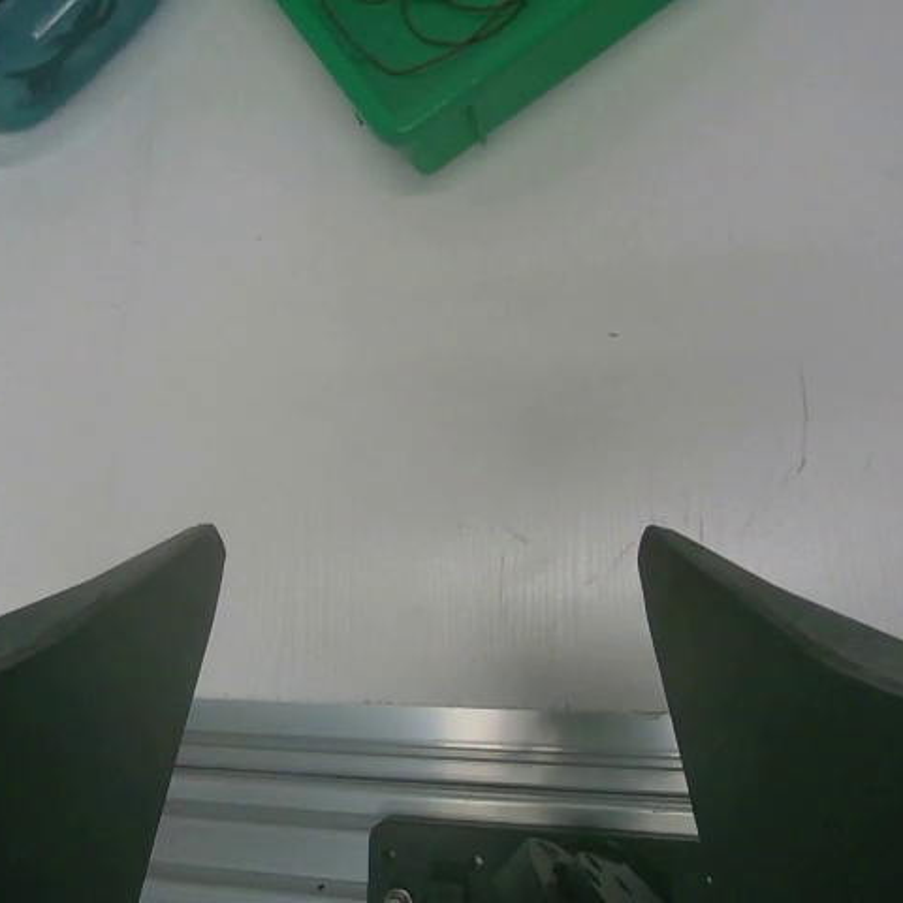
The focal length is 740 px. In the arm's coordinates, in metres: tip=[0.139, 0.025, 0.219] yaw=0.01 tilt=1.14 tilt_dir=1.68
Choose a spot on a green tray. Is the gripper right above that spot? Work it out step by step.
Green tray: at (433, 111)
Going straight down, the gripper lands at: (528, 604)
Offset right in the image: about -0.031 m
Offset up in the image: about 0.232 m
Image right, in the arm's axes = (cos(yaw), sin(yaw)) = (cos(0.01), sin(0.01)) = (1.000, 0.010)
Image up, in the arm's axes = (-sin(yaw), cos(yaw)) = (-0.010, 1.000)
Move = offset right * image right + offset up * image up = -0.031 * (1.000, 0.010) + 0.232 * (-0.010, 1.000) = (-0.033, 0.232) m
Goal = tip + move = (0.139, 0.025) + (-0.033, 0.232) = (0.106, 0.257) m
Length of the move = sqrt((-0.033)^2 + 0.232^2) = 0.234 m
Lined up (within 0.02 m)? 0.234 >= 0.02, so no
